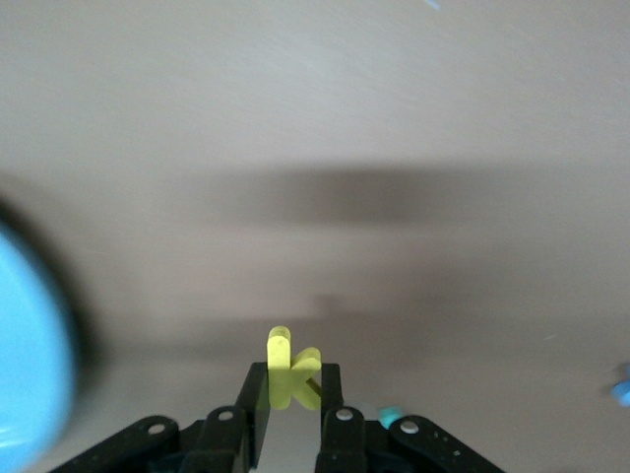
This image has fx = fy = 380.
What's the spatial distance between point 323,43 and point 371,135?
[A] 10 cm
[B] 5 cm
[C] 15 cm
[D] 7 cm
Answer:
B
Measure how much further back point 371,135 is relative to point 289,385.
[A] 8 cm
[B] 4 cm
[C] 5 cm
Answer:
B
Compute the depth of point 606,297 in camera coordinates.
[A] 34 cm
[B] 20 cm
Answer:
B
Verify: point 85,224 has smaller depth from the camera than point 323,43.
[A] No
[B] Yes
Answer:
A
